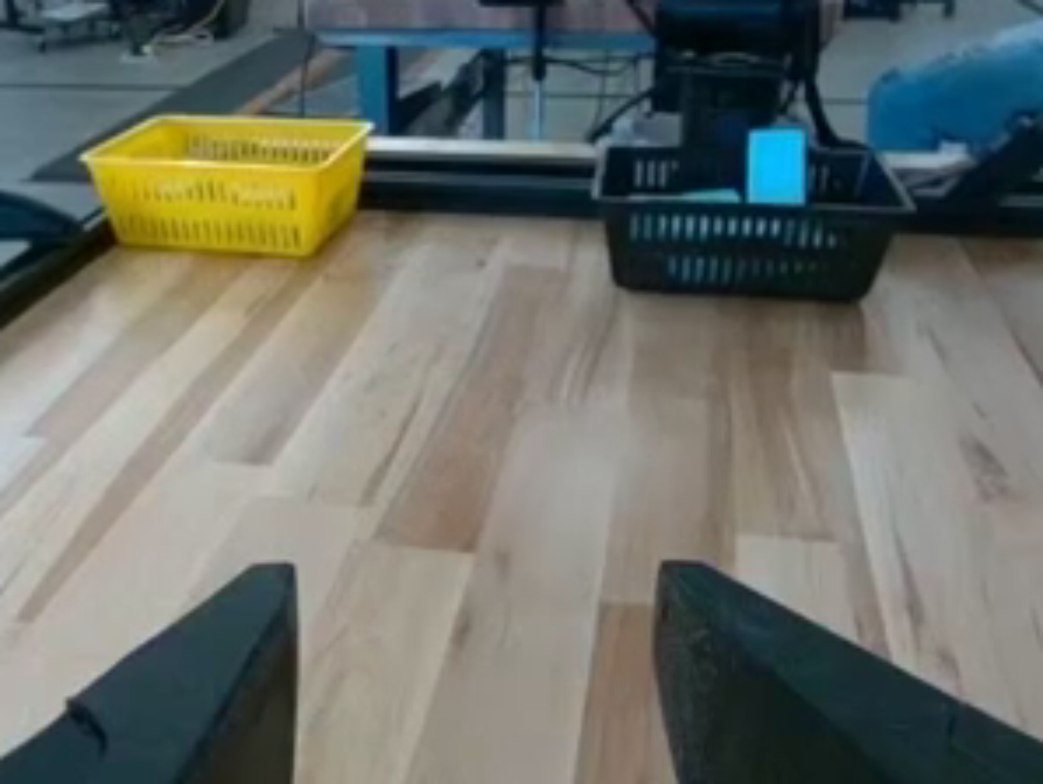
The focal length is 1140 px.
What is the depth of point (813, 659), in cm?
8.2
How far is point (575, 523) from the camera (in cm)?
40.5
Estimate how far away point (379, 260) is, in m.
0.647
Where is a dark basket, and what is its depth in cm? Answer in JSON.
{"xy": [687, 250], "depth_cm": 57.8}
